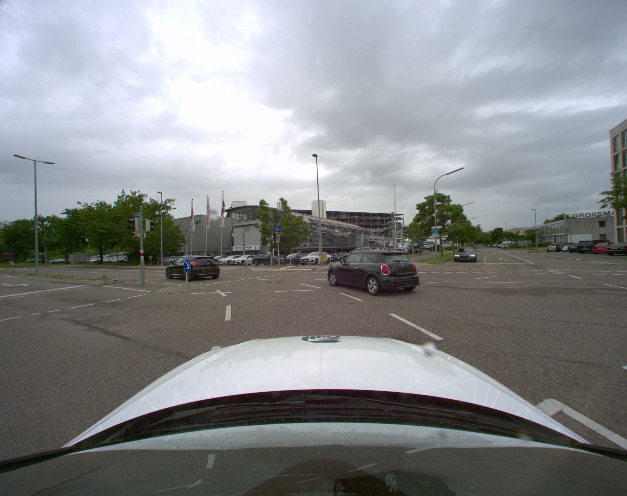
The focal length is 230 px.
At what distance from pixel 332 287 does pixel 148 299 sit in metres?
6.41

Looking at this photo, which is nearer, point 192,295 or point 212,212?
point 192,295

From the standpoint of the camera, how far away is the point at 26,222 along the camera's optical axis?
63.5 meters

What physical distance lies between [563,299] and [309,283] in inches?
319

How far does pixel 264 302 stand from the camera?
6784mm

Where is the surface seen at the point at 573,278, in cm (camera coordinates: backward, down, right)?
(-985, 131, 1072)

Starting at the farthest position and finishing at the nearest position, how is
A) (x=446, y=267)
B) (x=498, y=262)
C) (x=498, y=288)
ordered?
1. (x=498, y=262)
2. (x=446, y=267)
3. (x=498, y=288)

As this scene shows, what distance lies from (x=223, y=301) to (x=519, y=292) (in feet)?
29.1

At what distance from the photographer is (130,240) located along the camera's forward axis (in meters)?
35.6

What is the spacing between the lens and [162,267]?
31396 millimetres

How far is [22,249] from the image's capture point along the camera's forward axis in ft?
218

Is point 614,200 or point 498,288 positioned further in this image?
point 614,200

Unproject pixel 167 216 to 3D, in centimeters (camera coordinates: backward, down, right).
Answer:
(-3625, -466, -2321)

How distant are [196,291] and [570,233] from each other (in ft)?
297

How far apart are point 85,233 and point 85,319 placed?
44.3 meters

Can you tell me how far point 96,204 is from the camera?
122 feet

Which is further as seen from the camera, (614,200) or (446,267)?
(614,200)

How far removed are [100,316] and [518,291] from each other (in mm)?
11737

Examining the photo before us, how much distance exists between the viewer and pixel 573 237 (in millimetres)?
62711

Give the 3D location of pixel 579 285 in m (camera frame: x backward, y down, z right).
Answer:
(-7.87, 1.29, 8.77)

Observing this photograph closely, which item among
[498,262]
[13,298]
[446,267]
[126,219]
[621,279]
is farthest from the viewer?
[126,219]

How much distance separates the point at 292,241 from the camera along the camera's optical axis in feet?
76.6

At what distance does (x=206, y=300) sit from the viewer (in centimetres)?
740
